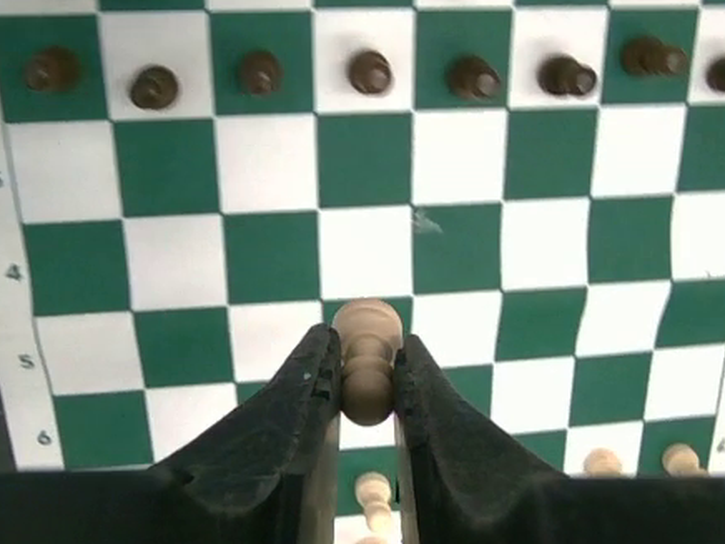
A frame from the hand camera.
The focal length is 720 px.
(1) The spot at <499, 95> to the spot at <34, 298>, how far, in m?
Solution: 0.195 m.
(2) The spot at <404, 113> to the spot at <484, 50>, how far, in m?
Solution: 0.038 m.
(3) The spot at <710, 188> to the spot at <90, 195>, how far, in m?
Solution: 0.247 m.
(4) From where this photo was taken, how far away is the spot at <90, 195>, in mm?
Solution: 268 mm.
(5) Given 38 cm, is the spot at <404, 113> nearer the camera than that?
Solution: Yes.
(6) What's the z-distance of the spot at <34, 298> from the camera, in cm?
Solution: 28.0 cm.
